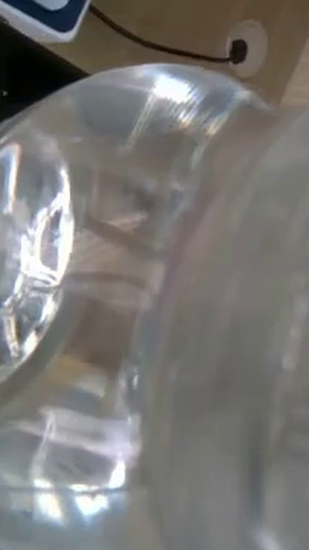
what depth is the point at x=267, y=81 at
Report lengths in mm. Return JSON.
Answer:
{"estimate_mm": 556}
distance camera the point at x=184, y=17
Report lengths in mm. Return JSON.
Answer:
{"estimate_mm": 466}
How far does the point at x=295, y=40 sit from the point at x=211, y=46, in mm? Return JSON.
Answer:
{"estimate_mm": 115}
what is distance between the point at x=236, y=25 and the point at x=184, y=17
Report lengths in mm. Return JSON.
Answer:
{"estimate_mm": 67}
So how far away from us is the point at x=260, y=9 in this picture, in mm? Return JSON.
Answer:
{"estimate_mm": 508}
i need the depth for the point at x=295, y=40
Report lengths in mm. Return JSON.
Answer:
{"estimate_mm": 543}
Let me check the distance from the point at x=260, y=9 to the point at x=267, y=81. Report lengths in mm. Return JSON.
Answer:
{"estimate_mm": 79}
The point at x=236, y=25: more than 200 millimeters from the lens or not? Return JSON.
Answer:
{"estimate": true}
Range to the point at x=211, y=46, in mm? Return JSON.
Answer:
{"estimate_mm": 497}
